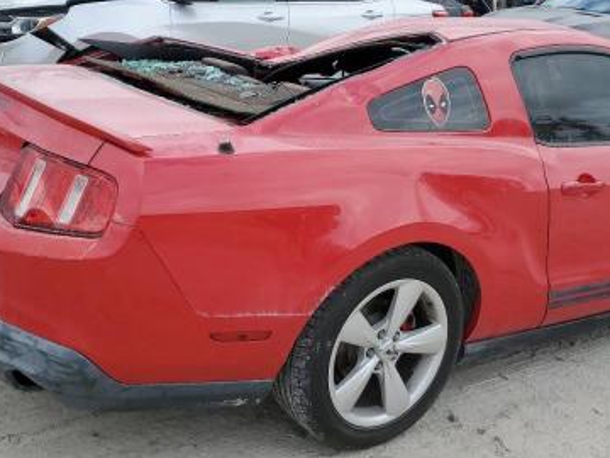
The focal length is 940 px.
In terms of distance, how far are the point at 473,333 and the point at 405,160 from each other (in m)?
0.79

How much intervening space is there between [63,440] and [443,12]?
6380 millimetres

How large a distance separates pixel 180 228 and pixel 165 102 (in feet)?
2.51

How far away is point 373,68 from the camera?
3.41 metres

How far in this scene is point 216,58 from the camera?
14.9 feet

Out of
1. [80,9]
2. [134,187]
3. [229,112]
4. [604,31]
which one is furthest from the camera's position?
[604,31]

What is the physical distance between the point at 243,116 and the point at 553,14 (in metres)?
8.05

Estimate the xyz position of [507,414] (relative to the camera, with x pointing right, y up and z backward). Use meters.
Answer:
(0.80, -0.74, -3.68)

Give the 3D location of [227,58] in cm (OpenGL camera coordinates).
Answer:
(-37, 82, -450)

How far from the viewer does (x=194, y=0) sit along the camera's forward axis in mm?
7424

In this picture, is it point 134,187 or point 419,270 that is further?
point 419,270

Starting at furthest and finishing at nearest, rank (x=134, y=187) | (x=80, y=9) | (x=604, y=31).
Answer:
1. (x=604, y=31)
2. (x=80, y=9)
3. (x=134, y=187)

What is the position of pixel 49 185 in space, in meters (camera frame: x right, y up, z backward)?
(-0.77, 0.13, -2.85)

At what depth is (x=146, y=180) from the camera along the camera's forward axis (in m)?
2.71

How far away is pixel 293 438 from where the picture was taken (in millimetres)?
3407

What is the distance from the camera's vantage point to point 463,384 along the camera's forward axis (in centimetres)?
393

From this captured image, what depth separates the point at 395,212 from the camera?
3.10 m

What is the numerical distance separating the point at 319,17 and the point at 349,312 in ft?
18.0

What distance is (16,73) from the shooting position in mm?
3491

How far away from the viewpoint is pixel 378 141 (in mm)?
3187

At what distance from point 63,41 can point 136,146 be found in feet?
11.0

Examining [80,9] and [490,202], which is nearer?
[490,202]

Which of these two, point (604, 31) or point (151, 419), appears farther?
point (604, 31)
